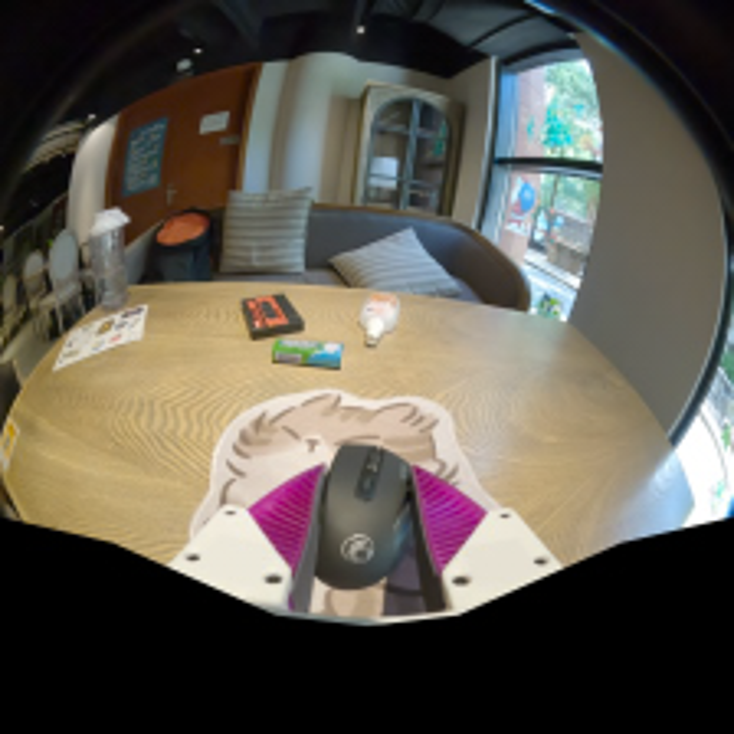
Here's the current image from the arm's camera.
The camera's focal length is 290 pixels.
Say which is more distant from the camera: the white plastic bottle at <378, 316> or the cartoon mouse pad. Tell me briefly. Probably the white plastic bottle.
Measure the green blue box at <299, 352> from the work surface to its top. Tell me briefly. I'd say 22 mm.
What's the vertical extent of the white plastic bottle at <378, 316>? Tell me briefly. Its top is 25 mm up.
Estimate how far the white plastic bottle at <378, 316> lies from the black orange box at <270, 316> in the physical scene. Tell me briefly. Best guess: 164 mm.
